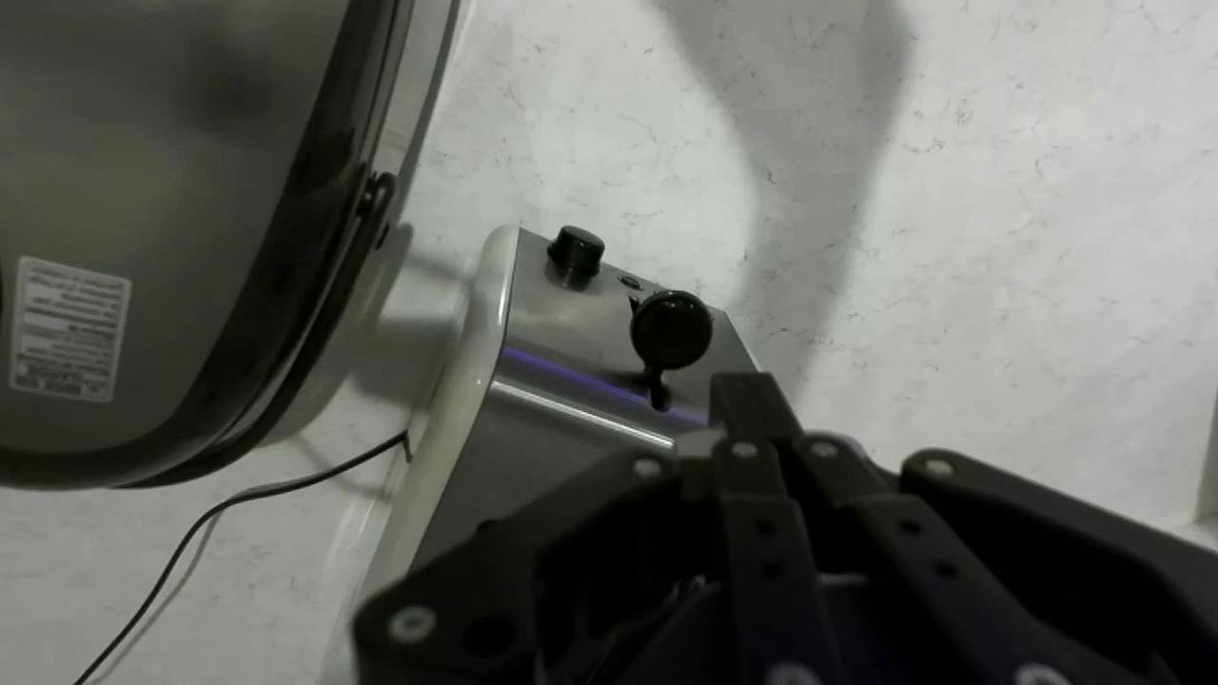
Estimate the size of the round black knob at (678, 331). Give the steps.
Real size ~ 3.1 cm
Endpoints: (630, 331), (712, 331)
Apparent size = 712 - 630 = 82 px
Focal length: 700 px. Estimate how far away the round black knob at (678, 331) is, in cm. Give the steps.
Depth = focal length * real size / apparent size = 700 * 3.1 / 82 = 26.5 cm
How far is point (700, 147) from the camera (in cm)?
39.2
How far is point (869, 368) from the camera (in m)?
0.47
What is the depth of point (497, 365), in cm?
24.2
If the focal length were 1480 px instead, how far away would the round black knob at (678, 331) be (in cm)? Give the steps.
Depth = focal length * real size / apparent size = 1480 * 3.1 / 82 = 56.0 cm
